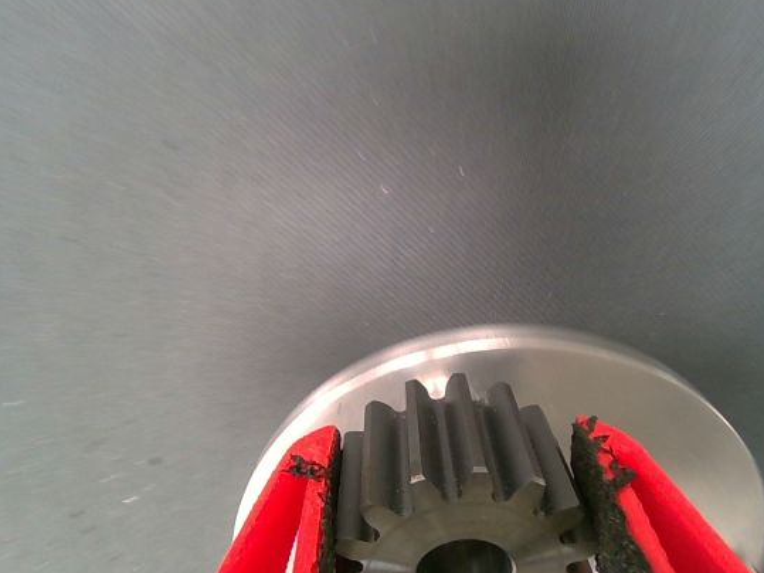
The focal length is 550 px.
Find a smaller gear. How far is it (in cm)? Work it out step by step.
Pixel: (451, 521)
Endpoints: (339, 507), (583, 507)
Span in pixels = 583 - 339 = 244 px
True span: about 3.6 cm
Distance from the camera = focal length * true span / span in pixels = 550 * 3.6 / 244 = 8.1 cm
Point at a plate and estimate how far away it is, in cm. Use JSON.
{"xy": [659, 414], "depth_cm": 12.4}
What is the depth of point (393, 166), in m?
0.106
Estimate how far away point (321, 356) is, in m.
0.120
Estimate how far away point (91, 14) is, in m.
0.094
